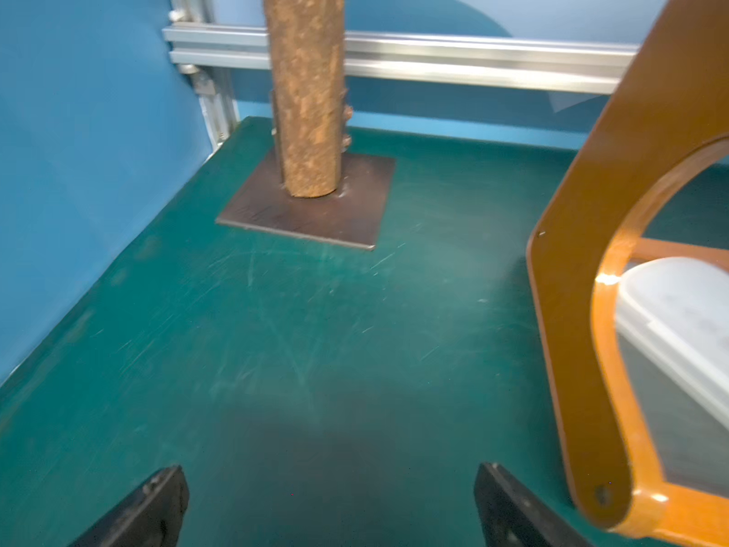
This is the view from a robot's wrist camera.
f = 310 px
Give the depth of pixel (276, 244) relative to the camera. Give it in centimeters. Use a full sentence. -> In this image, the depth of pixel (276, 244) is roughly 23.9 centimeters.
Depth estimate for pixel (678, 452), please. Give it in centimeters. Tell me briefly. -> The distance between the lens and pixel (678, 452) is 15.4 centimeters.
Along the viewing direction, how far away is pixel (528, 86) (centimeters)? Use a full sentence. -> The distance between the camera and pixel (528, 86) comes out to 30.4 centimeters.
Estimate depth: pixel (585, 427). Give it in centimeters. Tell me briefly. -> Measured from the camera, pixel (585, 427) is 14.8 centimeters away.
